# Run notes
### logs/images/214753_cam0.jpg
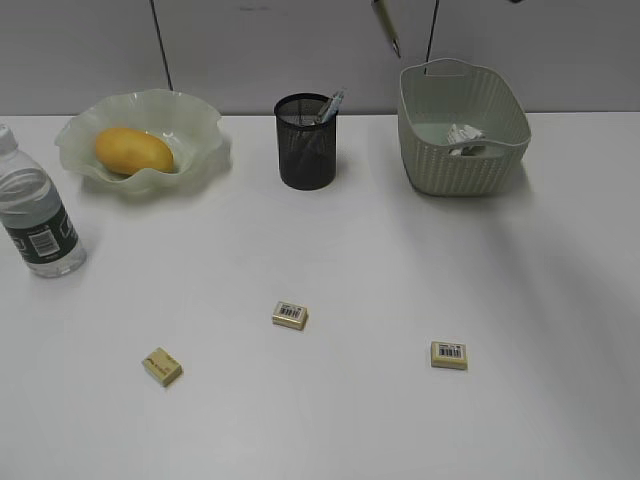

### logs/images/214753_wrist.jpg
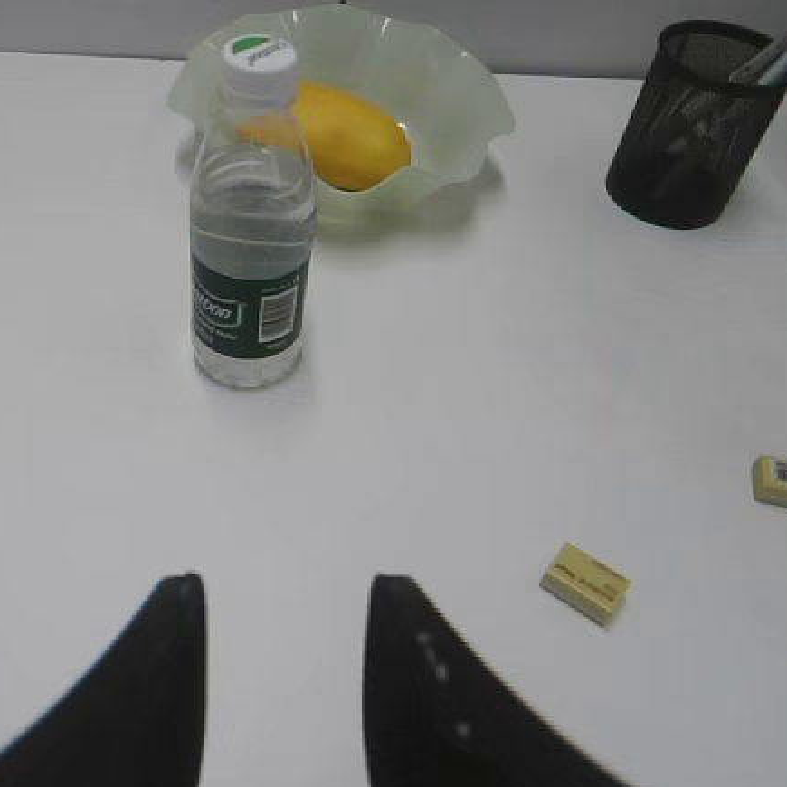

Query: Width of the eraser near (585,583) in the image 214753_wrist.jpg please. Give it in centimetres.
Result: Probably around 2.4 centimetres.
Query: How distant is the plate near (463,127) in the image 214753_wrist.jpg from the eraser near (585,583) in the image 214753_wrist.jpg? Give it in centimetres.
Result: Close to 34.0 centimetres.
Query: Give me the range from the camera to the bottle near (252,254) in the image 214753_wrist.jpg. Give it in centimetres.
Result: It's roughly 40.1 centimetres from the lens.
